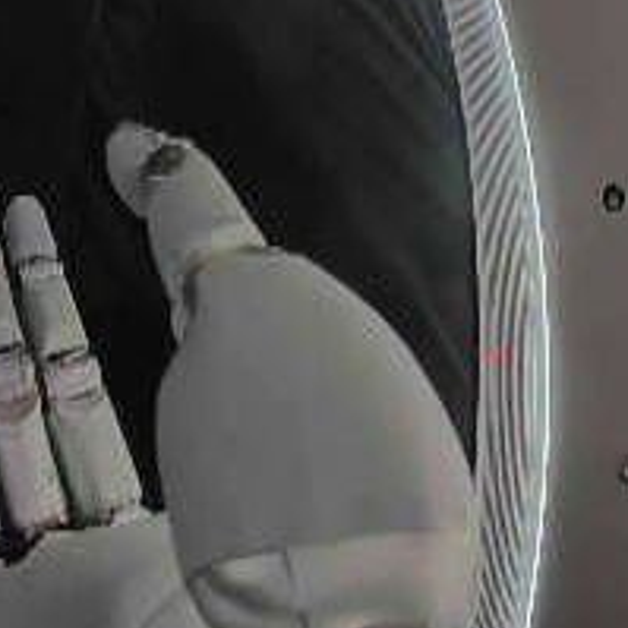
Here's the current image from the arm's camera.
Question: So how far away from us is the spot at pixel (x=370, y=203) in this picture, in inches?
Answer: 42.3 inches.

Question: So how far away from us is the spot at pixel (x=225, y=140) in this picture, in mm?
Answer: 721 millimeters.

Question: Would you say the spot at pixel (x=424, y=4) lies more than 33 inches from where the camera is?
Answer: Yes.

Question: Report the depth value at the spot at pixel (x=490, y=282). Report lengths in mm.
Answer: 1611 millimeters.

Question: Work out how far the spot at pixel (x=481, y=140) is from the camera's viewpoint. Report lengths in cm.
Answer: 170.7 centimeters.

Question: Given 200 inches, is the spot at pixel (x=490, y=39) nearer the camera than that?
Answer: Yes.

